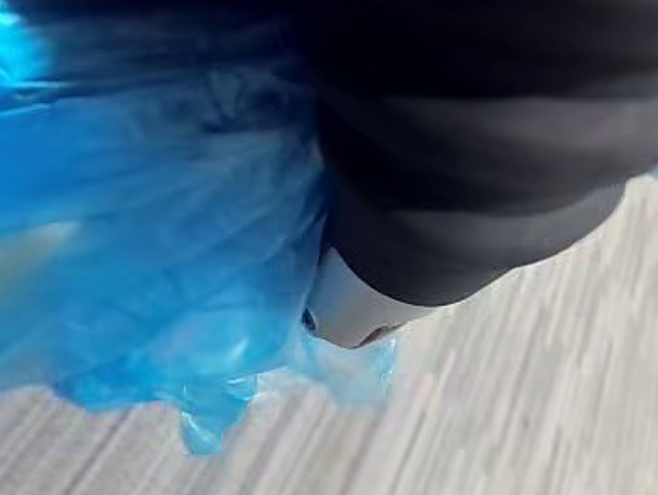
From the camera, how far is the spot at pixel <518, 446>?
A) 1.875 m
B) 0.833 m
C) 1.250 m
C)
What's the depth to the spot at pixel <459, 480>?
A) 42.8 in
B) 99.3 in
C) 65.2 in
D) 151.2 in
A)
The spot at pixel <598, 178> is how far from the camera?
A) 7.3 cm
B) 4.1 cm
A)
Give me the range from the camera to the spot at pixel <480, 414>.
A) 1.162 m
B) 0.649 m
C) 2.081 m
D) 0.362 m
A)
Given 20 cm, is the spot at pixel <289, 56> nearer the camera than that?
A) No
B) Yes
B)
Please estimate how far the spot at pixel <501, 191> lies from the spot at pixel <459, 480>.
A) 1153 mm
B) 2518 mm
A)
